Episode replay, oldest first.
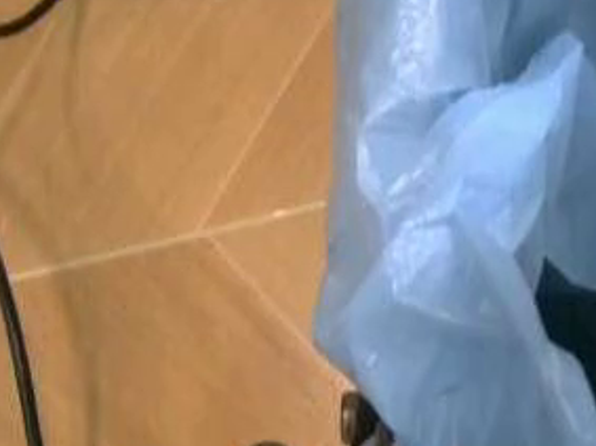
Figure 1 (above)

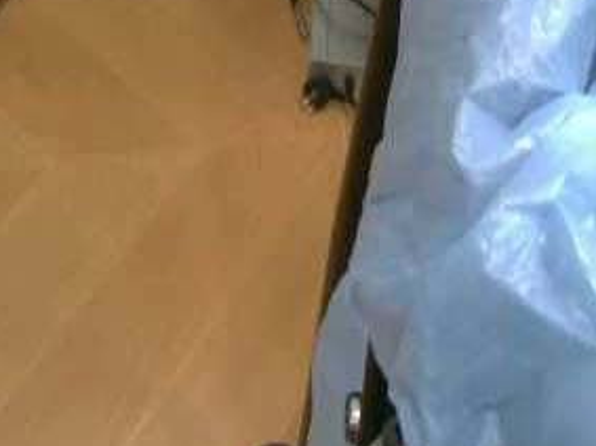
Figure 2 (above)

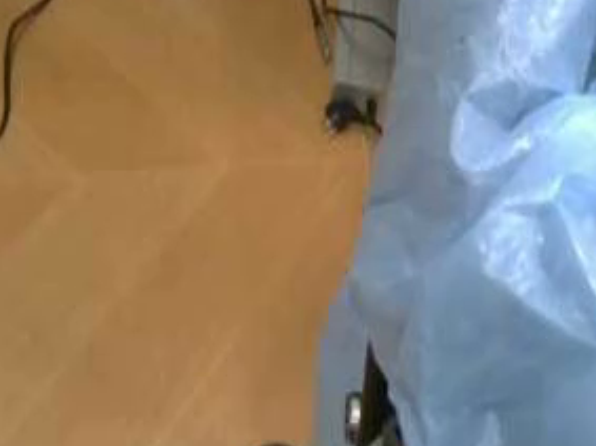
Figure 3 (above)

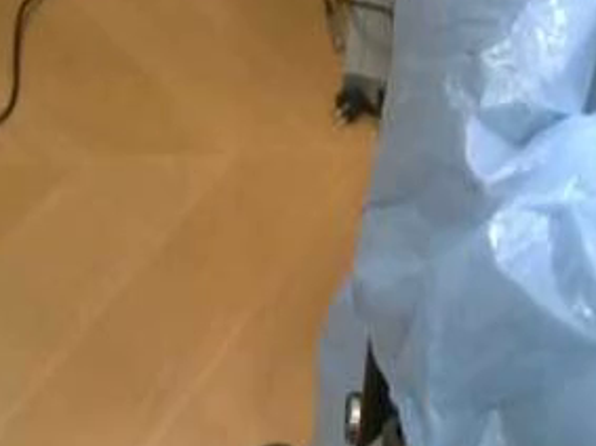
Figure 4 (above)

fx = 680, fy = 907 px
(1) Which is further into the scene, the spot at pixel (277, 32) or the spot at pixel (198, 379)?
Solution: The spot at pixel (277, 32)
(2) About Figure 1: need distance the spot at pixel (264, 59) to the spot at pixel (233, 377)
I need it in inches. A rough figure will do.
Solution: 5 inches
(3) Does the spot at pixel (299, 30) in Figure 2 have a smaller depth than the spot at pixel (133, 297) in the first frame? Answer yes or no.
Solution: No
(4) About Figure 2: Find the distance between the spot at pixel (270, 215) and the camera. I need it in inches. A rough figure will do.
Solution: 38 inches
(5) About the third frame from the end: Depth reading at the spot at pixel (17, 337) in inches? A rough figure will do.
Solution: 35 inches
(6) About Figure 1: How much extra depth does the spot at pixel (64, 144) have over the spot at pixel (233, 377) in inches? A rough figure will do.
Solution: 2 inches
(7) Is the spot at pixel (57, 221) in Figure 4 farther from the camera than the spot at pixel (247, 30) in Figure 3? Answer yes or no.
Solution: No
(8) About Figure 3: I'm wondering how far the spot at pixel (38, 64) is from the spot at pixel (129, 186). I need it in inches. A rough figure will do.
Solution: 8 inches
